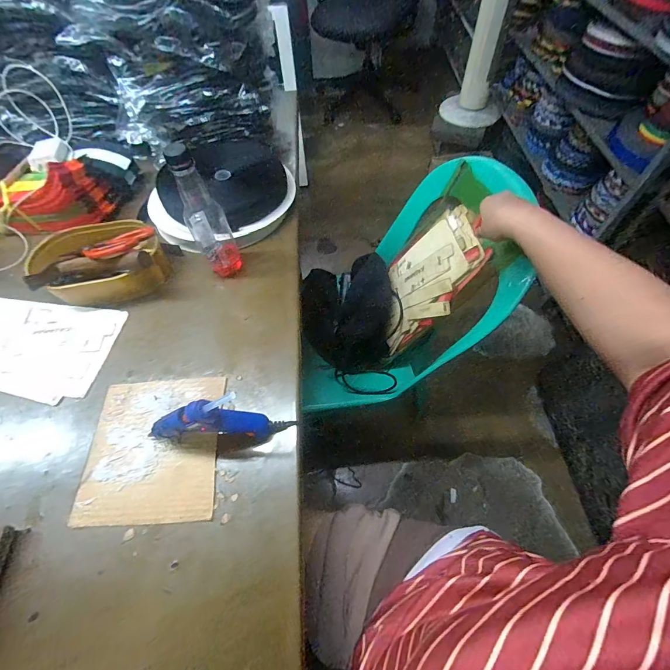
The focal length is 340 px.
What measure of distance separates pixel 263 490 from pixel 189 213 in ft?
1.243

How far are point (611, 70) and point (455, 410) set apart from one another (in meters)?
1.067

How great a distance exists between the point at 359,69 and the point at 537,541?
223.3cm

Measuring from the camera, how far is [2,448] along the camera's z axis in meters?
0.420

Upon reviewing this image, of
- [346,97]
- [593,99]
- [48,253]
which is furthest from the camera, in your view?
[346,97]

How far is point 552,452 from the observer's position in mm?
1082

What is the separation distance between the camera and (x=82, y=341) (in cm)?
48.9

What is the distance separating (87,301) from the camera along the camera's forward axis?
1.702ft

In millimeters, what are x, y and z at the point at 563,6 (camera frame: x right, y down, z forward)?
(700, -1004, 1033)

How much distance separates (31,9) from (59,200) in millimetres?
264

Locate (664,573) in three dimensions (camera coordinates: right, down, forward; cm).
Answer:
(16.4, 11.9, 16.8)

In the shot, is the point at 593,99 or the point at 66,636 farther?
the point at 593,99

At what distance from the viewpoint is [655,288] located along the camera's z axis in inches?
12.41

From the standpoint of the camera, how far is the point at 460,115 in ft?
4.642

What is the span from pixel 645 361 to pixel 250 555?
430 millimetres

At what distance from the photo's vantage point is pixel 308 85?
195.1cm

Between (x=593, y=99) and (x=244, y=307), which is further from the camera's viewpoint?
(x=593, y=99)

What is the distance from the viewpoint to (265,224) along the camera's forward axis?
1.903 ft

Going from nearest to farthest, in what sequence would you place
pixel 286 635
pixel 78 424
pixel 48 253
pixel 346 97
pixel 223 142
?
pixel 286 635
pixel 78 424
pixel 48 253
pixel 223 142
pixel 346 97

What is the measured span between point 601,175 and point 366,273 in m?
0.846

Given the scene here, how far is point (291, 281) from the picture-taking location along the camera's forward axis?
1.794ft

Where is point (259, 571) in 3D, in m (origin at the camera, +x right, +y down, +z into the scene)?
(-0.080, 0.250, 0.358)

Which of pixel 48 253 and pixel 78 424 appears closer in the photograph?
pixel 78 424
